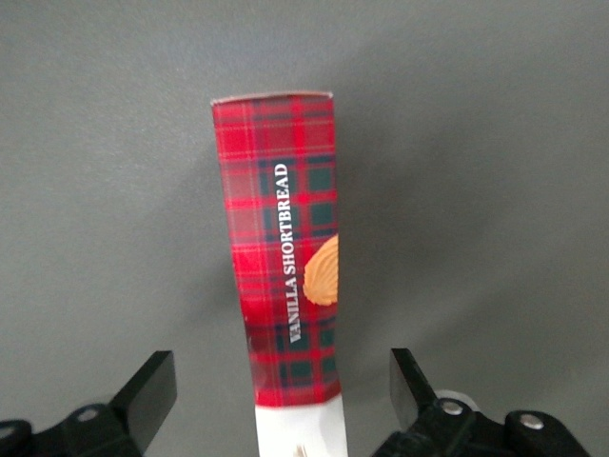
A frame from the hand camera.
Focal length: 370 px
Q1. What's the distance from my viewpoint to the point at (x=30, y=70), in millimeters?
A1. approx. 195 millimeters

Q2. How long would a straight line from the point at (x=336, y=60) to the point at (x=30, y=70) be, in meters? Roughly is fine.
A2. approx. 0.16 meters

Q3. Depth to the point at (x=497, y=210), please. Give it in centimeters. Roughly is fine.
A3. approx. 25 centimeters

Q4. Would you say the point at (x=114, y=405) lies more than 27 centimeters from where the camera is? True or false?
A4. false

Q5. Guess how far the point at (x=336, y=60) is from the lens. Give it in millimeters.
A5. approx. 210 millimeters

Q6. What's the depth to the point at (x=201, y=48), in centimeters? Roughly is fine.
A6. approx. 20 centimeters

